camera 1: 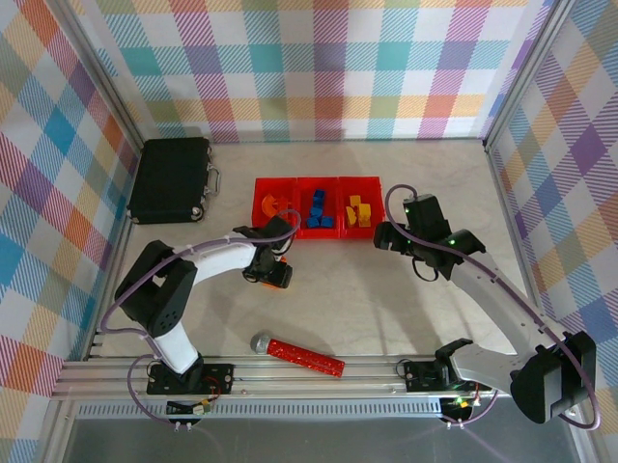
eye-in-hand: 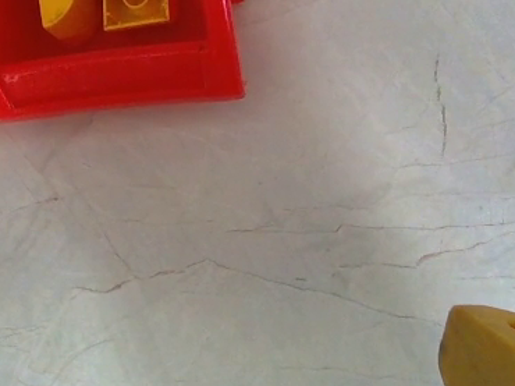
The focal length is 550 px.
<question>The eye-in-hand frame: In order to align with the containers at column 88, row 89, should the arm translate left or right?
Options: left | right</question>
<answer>left</answer>
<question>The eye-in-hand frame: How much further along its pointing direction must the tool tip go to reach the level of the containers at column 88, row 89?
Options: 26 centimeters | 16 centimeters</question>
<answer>16 centimeters</answer>
